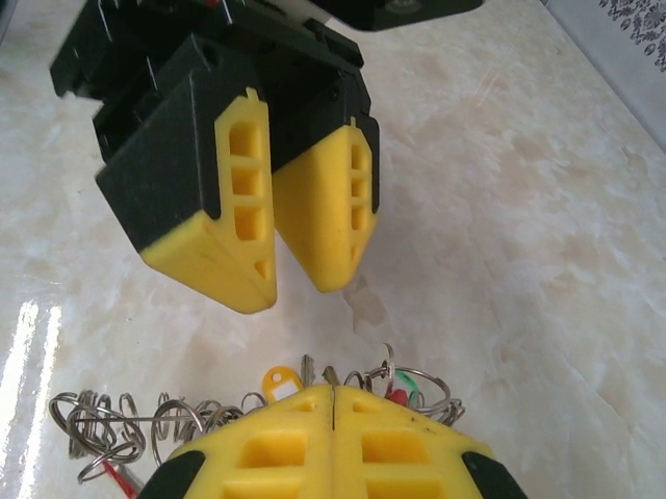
[request] Of the point at [163, 312] and the point at [460, 46], is the latter farther from the camera?
[reply] yes
[request] Which is nearer to the camera, would you say: the point at [81, 191] or the point at [558, 207]?
[reply] the point at [81, 191]
[request] Guess how far the point at [458, 110] is from the lens. I need it in mm.
[reply] 448mm
[request] Say how far the point at [163, 312] is from the point at [347, 205]. I need it in mm.
[reply] 165mm
[request] Estimate the distance that separates the point at [558, 207] and the point at [81, 191]. I need it in mm.
[reply] 415mm
